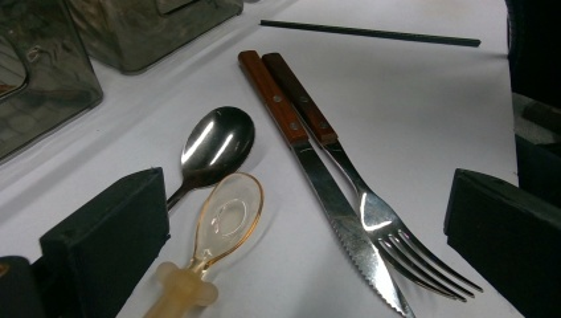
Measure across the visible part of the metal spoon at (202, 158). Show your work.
Physical span ≈ 3.0 cm
Opposite edges: (186, 142), (222, 178)
Apparent span = √((222 - 186)² + (178 - 142)²) = 51 px
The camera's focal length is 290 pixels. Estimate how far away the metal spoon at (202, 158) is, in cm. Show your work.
Distance from the camera = focal length × physical span / apparent span = 290 × 3.0 / 51 = 17.1 cm
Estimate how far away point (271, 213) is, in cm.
15.1
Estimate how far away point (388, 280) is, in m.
0.133
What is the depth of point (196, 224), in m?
0.143
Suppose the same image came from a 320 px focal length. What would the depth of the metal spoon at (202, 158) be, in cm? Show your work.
Distance from the camera = focal length × physical span / apparent span = 320 × 3.0 / 51 = 18.8 cm
